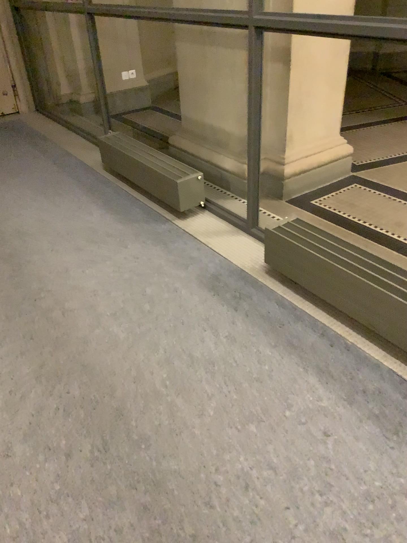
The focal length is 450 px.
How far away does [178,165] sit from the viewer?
117 inches

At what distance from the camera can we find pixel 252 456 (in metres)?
1.49

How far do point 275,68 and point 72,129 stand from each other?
278cm

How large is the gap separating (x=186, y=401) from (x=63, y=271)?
1.18 meters

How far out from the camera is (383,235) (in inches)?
103

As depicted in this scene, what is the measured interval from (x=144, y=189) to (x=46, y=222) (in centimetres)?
72

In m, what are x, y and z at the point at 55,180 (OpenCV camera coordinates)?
(-1.21, -0.70, 3.69)

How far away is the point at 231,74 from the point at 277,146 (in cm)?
57

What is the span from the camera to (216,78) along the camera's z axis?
10.3ft

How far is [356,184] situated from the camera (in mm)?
3320

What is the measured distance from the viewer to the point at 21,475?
149cm

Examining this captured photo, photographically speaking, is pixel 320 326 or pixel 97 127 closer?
pixel 320 326

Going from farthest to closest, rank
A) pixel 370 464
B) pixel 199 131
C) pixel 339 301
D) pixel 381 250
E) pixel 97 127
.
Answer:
pixel 97 127
pixel 199 131
pixel 381 250
pixel 339 301
pixel 370 464

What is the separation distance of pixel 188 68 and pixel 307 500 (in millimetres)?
2994

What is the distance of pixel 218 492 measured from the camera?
1396mm

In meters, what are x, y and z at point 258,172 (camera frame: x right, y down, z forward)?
(0.39, -0.65, 3.13)

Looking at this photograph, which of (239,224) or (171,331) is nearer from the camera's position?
(171,331)

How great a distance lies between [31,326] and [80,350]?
32 centimetres

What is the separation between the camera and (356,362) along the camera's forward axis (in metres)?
1.81

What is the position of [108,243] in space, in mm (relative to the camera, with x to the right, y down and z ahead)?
(-579, -133, 2754)

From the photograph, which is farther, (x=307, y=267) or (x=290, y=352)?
(x=307, y=267)

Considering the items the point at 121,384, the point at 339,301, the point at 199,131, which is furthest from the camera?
the point at 199,131

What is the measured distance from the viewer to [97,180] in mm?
3621
